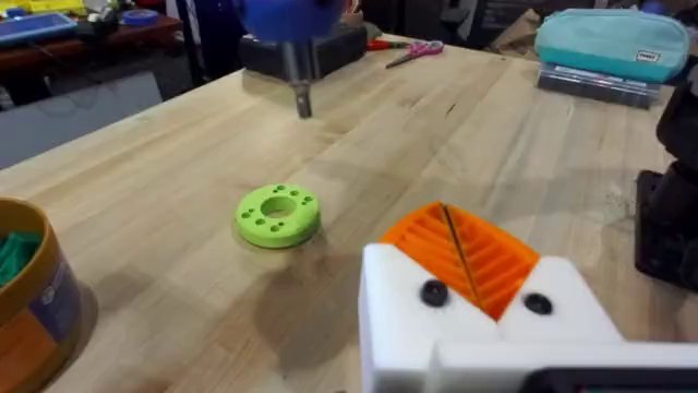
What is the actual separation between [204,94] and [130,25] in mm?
969

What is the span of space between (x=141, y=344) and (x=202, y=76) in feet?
7.069

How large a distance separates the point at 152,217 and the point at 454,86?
0.569 m

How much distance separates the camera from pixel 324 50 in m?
0.740

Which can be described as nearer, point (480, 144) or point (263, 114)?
point (480, 144)

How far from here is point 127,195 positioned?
0.465 metres

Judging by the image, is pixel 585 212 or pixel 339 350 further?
pixel 585 212

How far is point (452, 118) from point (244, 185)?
13.89 inches

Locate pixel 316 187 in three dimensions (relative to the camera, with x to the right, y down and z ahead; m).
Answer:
(-0.036, -0.016, 0.486)

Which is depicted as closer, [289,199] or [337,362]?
[337,362]

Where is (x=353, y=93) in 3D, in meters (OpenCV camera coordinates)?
(0.014, -0.193, 0.715)

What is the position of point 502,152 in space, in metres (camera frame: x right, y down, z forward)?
(0.221, -0.068, 0.561)

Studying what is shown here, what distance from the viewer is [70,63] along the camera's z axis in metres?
1.286

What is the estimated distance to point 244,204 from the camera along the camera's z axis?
42.4 cm

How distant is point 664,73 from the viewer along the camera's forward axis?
26.37 inches

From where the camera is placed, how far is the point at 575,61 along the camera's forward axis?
72.8 centimetres

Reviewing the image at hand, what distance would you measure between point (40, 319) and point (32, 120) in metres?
1.328

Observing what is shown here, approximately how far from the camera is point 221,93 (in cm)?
70.3

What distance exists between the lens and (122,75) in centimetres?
143.9

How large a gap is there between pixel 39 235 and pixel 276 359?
20.4cm

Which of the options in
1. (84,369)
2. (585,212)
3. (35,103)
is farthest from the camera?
(35,103)

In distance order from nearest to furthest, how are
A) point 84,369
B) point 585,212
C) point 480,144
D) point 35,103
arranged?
point 84,369
point 585,212
point 480,144
point 35,103

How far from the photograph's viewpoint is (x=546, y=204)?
0.468 metres
